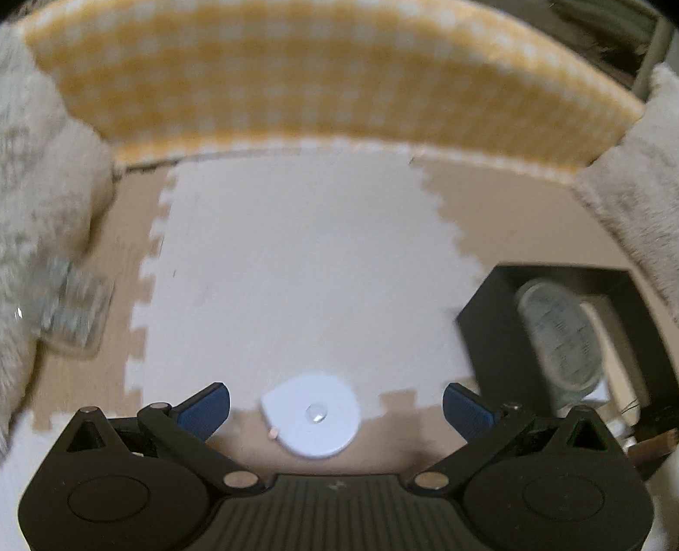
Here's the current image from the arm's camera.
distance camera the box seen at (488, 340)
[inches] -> Approximately 7.7 in.
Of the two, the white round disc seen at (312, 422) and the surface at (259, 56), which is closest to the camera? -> Should be the white round disc seen at (312, 422).
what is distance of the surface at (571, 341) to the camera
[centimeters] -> The depth is 20.4 cm.
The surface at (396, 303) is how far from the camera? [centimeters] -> Around 24.3 cm.
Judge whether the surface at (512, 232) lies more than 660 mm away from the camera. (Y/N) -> N
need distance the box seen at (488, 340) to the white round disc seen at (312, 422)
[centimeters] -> They're about 12.5 cm apart.
